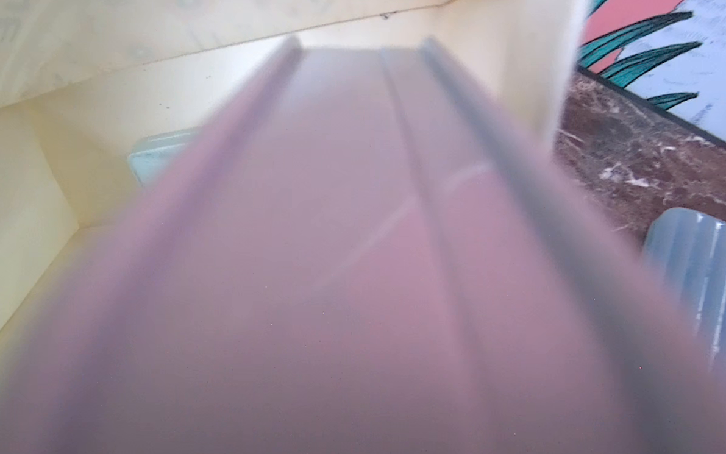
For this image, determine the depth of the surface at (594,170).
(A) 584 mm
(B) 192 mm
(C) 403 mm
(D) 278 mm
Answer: (C) 403 mm
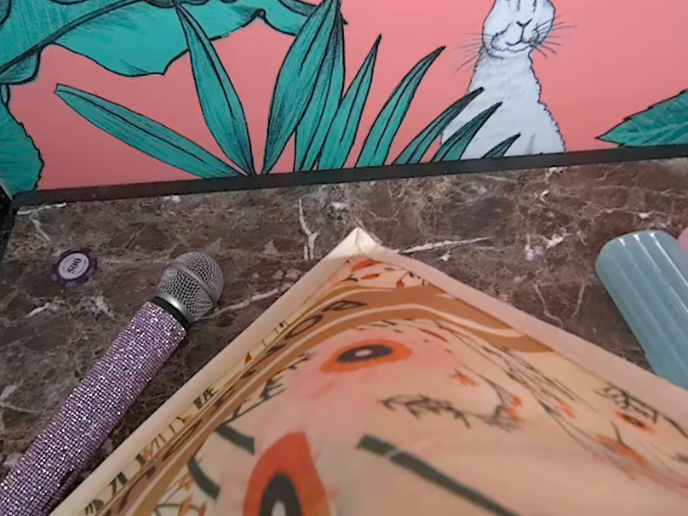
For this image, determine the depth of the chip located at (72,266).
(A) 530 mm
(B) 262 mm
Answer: (A) 530 mm
